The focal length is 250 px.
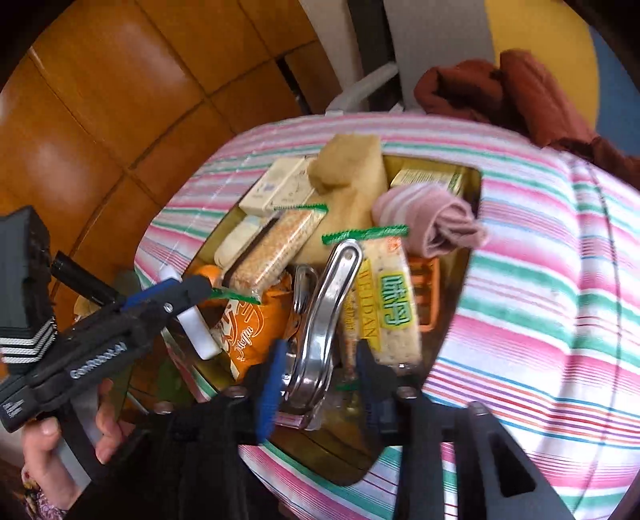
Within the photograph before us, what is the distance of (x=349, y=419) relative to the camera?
157 millimetres

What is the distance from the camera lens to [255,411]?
7.4 centimetres

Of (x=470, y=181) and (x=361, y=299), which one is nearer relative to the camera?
(x=361, y=299)

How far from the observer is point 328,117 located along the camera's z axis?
44.7 centimetres

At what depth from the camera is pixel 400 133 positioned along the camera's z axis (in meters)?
0.317

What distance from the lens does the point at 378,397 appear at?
0.079 m

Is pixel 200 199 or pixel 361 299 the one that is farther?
pixel 200 199

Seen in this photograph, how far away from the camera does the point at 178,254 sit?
1.242 feet

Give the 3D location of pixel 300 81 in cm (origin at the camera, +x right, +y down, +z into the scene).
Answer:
(-7.5, -90.2, 85.2)

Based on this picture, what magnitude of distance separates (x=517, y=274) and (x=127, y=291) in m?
0.700

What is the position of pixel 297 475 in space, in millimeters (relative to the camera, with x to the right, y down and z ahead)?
(-15, 152, 146)

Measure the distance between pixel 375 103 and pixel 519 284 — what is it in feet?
3.251

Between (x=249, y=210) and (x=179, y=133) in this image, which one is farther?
(x=179, y=133)

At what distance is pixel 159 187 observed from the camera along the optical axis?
0.638 m

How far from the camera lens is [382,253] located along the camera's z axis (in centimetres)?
14.9

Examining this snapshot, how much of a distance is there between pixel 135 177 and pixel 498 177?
87.3 centimetres

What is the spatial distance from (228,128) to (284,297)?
2.780 feet
